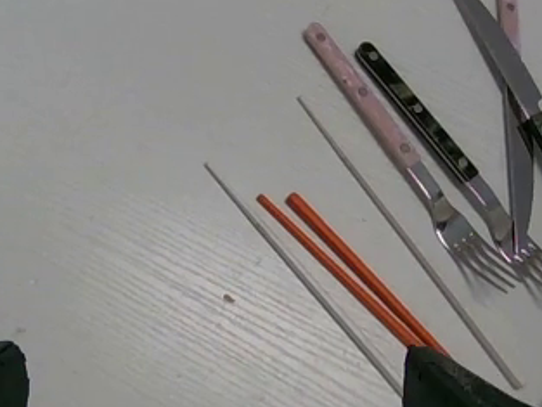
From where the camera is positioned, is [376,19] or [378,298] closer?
[378,298]

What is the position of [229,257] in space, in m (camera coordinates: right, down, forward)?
(-0.025, 0.033, 0.410)

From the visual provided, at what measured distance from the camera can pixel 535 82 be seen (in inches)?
19.67

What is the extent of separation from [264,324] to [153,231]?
8.7cm

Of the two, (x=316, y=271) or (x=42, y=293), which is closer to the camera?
(x=42, y=293)

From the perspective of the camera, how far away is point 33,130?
40.8 cm

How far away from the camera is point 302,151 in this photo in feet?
1.451

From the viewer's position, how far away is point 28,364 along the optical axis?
365 millimetres

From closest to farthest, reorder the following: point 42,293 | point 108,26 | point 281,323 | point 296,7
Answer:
1. point 42,293
2. point 281,323
3. point 108,26
4. point 296,7

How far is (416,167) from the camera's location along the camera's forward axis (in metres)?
0.452

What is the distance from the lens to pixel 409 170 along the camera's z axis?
0.450 metres

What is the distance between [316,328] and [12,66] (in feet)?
0.799

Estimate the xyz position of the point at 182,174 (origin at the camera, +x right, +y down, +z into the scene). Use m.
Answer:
(-0.054, -0.017, 0.420)

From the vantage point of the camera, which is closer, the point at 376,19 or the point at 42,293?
the point at 42,293

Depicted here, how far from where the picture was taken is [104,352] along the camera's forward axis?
14.81 inches

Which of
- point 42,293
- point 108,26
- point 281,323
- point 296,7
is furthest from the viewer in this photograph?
point 296,7

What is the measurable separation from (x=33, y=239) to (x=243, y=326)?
132 mm

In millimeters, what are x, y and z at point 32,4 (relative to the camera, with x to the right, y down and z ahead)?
(-150, -124, 434)

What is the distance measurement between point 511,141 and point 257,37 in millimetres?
186

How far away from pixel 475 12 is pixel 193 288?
0.931ft

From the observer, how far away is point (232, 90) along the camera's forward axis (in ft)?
1.460

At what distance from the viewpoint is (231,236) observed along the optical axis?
1.359 ft

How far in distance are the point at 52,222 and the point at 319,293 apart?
0.165 meters
